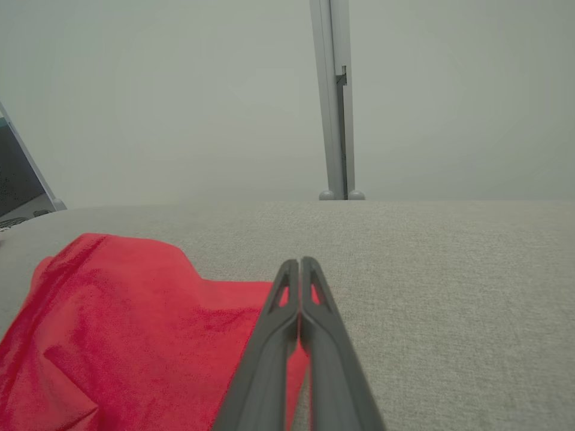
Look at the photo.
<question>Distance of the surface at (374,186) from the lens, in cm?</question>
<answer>70.3</answer>
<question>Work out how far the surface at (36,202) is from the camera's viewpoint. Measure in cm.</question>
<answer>189.0</answer>
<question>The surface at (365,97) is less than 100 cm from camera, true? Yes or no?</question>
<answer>yes</answer>
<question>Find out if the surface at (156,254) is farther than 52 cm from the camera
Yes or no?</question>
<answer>no</answer>
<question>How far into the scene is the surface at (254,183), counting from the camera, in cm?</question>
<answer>79.8</answer>
